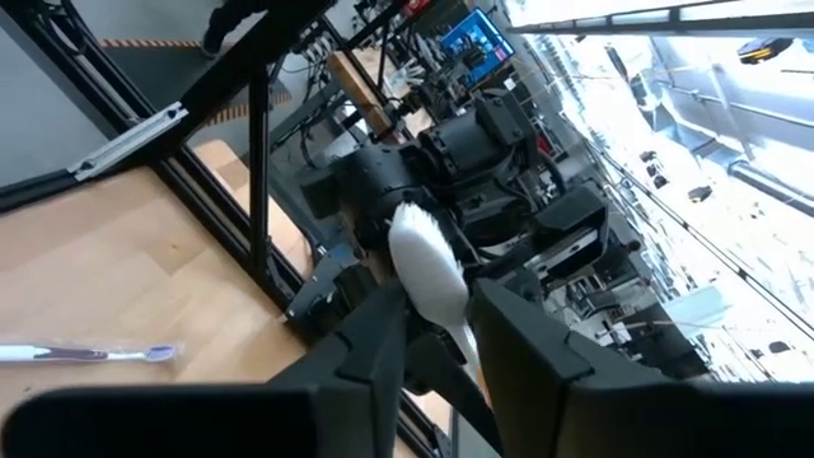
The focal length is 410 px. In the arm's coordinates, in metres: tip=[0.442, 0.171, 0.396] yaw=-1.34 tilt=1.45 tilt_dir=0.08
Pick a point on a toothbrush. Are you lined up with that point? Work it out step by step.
Toothbrush: pixel (80, 354)
Where the gripper would land if lowered vertically: below the picture
Error right in the picture ≈ -0.015 m
Error up in the picture ≈ 0.185 m
Picture right, in the arm's axes = (cos(yaw), sin(yaw)) = (cos(-1.34), sin(-1.34)) = (0.229, -0.973)
Picture up, in the arm's axes = (-sin(yaw), cos(yaw)) = (0.973, 0.229)
Move = error right * picture right + error up * picture up = -0.015 * (0.229, -0.973) + 0.185 * (0.973, 0.229) = (0.177, 0.057) m
Goal = tip + move = (0.442, 0.171) + (0.177, 0.057) = (0.619, 0.228) m
Length of the move = sqrt(0.177^2 + 0.057^2) = 0.186 m
Lined up (within 0.02 m)? 0.186 >= 0.02, so no
